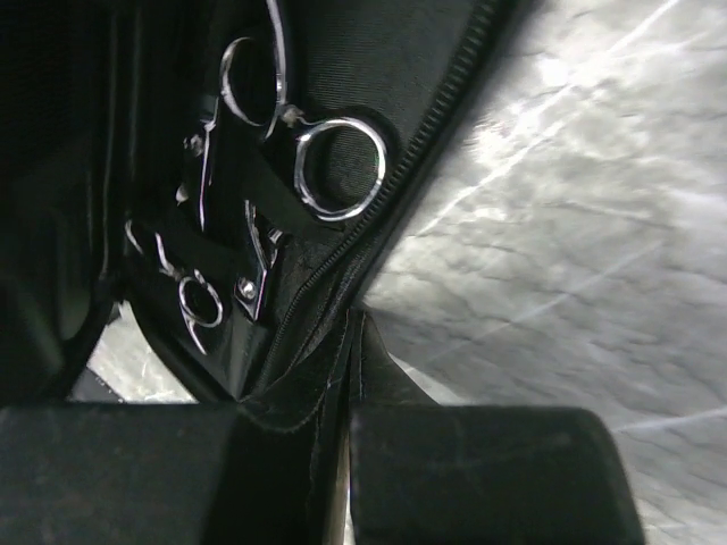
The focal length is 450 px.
I want to know how far point (556, 85) is from point (592, 170). Answer in centimeters. No need to be exact.
2 cm.
Range to point (556, 85)?
1. 4 cm 2. 9 cm 3. 2 cm 4. 18 cm
2
Using depth, how far is point (124, 362) from point (320, 87)?
1. 47 cm 2. 157 cm 3. 86 cm 4. 26 cm
4
Work out how far point (124, 362) is from the camera's viewpoint.
1. 29 cm 2. 48 cm
1
